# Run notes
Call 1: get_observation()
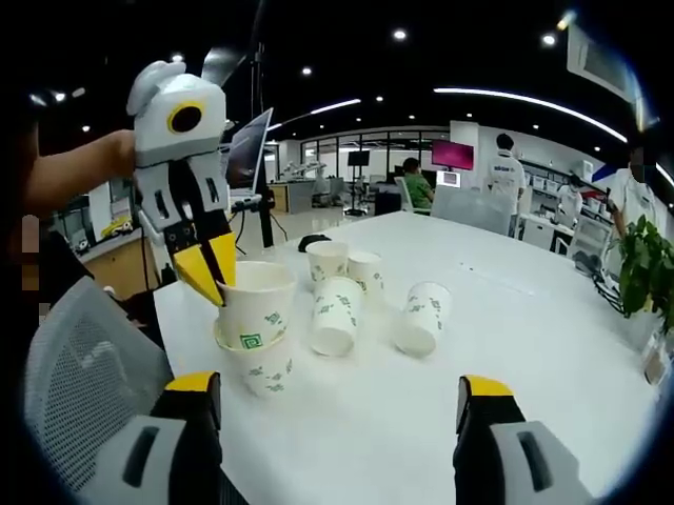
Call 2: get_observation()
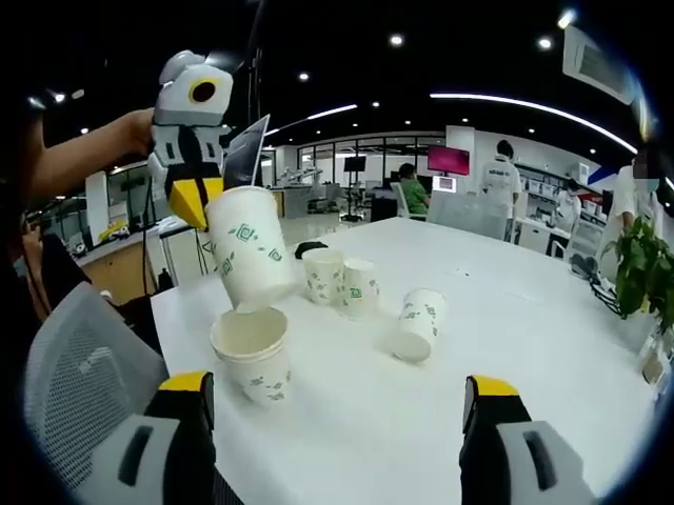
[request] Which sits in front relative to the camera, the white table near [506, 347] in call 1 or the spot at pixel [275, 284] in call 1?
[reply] spot at pixel [275, 284] in call 1
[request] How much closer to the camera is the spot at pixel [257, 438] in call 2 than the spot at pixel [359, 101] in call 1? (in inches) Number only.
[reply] 126.9
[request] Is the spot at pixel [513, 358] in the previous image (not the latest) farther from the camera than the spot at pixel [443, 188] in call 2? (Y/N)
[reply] N
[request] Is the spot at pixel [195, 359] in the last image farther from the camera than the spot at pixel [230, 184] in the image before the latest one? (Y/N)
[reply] N
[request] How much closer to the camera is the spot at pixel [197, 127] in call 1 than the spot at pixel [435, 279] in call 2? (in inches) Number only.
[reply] 14.4
